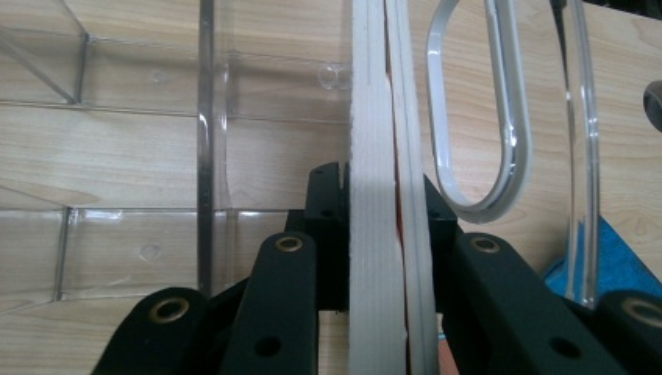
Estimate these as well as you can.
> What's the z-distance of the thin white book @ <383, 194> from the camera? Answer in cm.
7.6 cm.
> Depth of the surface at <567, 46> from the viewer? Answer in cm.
7.7 cm.
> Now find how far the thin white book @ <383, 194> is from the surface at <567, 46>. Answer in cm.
5.5 cm.
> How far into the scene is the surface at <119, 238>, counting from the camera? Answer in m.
0.180 m.
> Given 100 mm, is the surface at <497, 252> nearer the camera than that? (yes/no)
Yes.
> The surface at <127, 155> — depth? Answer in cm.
18.7 cm.
